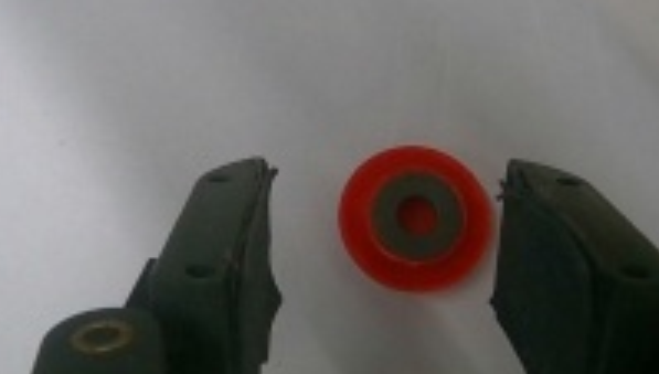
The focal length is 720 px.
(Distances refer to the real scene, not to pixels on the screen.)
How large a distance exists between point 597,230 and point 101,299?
0.319 ft

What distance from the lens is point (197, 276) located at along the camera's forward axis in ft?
0.25

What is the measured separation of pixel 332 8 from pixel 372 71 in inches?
0.69

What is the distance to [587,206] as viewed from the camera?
0.09 meters

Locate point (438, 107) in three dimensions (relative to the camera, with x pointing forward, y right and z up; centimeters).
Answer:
(15.4, 2.3, 1.7)

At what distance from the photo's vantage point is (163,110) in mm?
153

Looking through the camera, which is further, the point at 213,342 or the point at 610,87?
the point at 610,87

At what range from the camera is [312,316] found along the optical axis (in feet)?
0.46

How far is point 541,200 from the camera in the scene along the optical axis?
9.1cm

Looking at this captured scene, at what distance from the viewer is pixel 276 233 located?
0.477 feet

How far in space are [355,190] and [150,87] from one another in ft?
0.17

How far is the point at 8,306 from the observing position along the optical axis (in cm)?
14.1

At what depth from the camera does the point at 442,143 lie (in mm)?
151

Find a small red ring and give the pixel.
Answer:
[415,216]

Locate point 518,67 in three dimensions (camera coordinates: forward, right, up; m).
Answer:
(0.157, 0.041, 0.026)

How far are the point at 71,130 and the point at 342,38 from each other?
61 millimetres

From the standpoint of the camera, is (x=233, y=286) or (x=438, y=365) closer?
(x=233, y=286)
